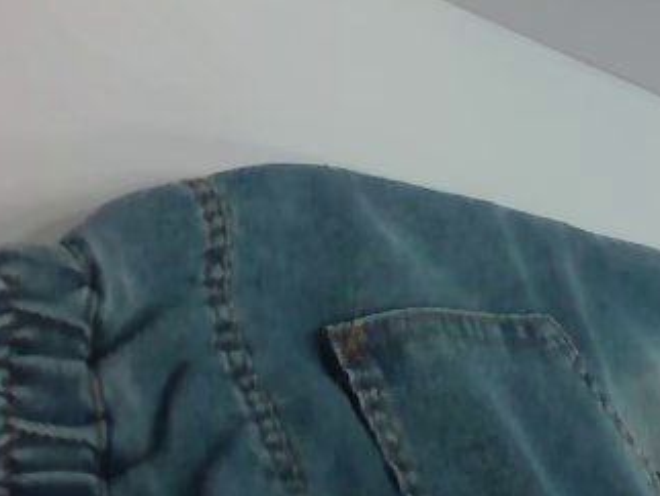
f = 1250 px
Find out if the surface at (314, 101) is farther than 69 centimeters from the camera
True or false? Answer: False
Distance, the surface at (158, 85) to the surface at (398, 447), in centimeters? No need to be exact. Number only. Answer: 12
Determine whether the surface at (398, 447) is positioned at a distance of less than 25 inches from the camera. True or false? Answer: True
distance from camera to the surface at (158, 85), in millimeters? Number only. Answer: 352
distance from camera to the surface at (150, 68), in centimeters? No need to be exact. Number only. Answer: 35
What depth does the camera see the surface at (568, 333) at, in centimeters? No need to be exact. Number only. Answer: 40
